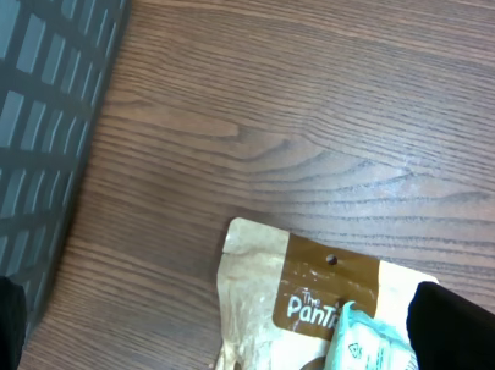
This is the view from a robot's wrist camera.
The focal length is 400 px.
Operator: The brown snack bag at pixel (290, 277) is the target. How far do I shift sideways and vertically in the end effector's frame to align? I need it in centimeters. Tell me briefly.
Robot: Move 5.4 centimetres to the right and 11.9 centimetres down.
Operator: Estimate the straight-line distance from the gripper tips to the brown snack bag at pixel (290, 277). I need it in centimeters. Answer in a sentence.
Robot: The separation between the fingertips and the brown snack bag at pixel (290, 277) measures 19.0 centimetres.
